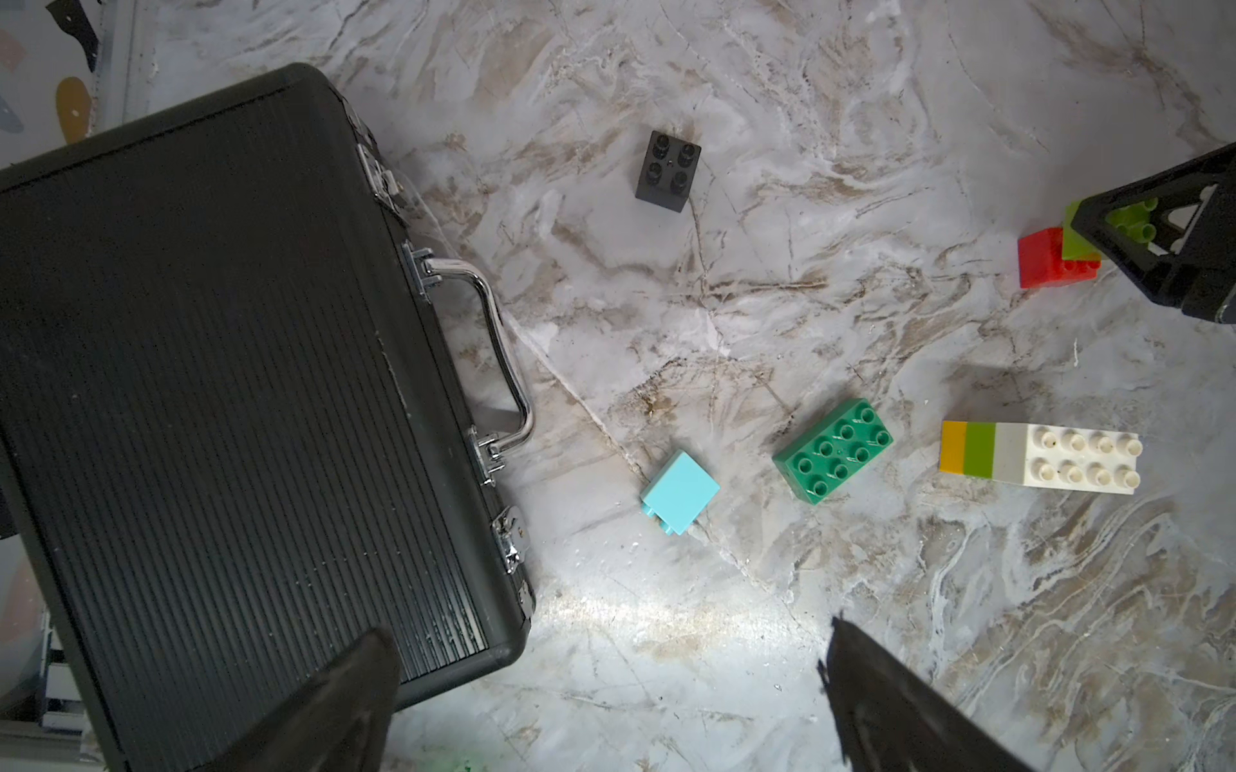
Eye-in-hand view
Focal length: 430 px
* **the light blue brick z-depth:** 266 millimetres
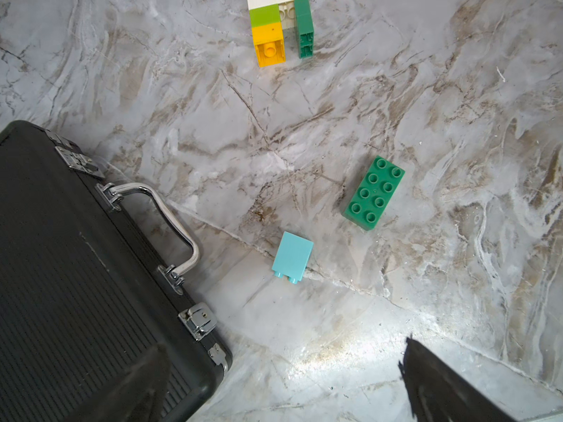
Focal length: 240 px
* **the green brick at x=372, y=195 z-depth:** 233 millimetres
